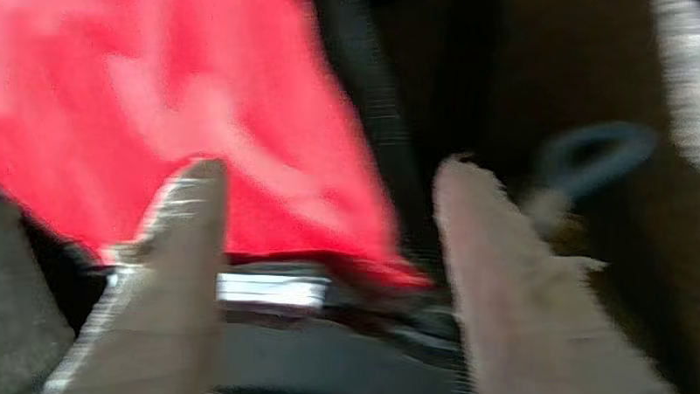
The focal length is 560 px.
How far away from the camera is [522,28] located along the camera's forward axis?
296 mm

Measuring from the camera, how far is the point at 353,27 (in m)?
0.168

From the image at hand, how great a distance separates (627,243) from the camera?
0.966ft

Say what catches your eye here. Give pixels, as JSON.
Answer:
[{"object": "lid", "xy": [143, 69]}]

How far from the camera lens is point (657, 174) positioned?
27.7 cm

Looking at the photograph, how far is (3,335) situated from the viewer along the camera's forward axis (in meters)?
0.668

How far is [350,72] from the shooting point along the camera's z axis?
0.558ft

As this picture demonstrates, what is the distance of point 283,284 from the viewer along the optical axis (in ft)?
0.744

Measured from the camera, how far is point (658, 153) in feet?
0.900
